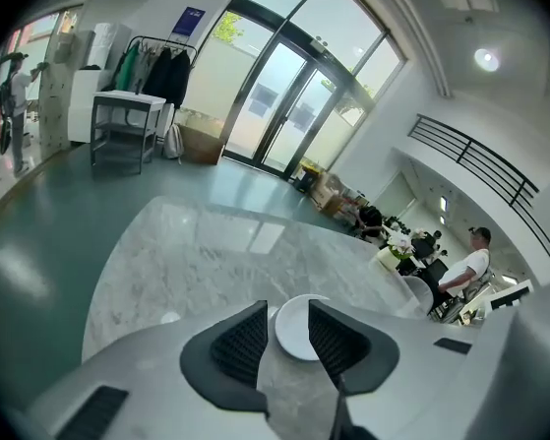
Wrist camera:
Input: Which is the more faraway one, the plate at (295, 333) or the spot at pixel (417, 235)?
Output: Probably the spot at pixel (417, 235).
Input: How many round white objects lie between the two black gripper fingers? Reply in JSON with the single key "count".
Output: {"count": 1}
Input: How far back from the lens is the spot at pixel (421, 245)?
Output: Around 202 centimeters.
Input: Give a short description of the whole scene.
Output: A gripper with black ribbed fingers is held over a marble-patterned tabletop in a bright indoor space with a green floor. Tall glass doors, a rack of dark and green clothes and a small grey table stand in the background. A person in a white top is seated on the right, and another person stands at the far left.
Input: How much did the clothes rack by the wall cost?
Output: I can't tell the clothes rack's price from the photo.
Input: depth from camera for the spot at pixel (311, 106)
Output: The spot at pixel (311, 106) sits about 247 centimeters away.
